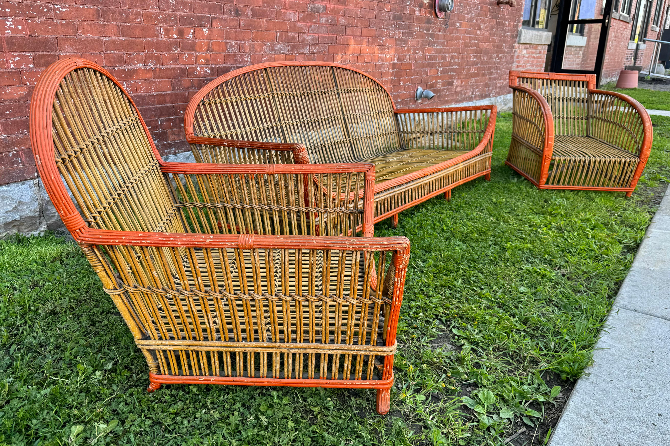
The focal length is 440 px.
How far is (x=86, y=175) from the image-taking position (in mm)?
1416

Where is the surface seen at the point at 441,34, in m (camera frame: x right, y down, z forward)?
(1.34, -2.36, 5.55)

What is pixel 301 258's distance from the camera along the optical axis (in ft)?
4.24

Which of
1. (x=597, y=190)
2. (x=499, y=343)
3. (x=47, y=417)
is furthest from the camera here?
(x=597, y=190)

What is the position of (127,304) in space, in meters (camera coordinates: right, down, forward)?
(-0.64, 0.25, 1.37)

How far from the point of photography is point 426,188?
303 centimetres

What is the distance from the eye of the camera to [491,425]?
150cm

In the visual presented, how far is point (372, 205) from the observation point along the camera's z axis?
6.21 ft

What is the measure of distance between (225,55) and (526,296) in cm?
255

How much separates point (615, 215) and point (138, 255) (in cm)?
324

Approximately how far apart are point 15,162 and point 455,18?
5209mm

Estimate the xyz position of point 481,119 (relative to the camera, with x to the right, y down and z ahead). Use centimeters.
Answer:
(117, -82, 352)

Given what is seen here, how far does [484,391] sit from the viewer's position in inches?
64.0

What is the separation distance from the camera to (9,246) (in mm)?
2404

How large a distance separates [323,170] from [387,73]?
11.1ft

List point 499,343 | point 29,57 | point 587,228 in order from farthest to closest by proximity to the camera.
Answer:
point 587,228 > point 29,57 > point 499,343

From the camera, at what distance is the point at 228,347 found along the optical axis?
1420 mm

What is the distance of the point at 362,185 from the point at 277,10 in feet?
6.07

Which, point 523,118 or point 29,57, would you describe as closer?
point 29,57

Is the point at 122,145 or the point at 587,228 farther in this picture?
the point at 587,228

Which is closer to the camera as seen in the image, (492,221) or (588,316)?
(588,316)

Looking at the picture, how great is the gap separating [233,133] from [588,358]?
2.02m

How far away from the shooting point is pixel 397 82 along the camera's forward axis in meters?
5.00
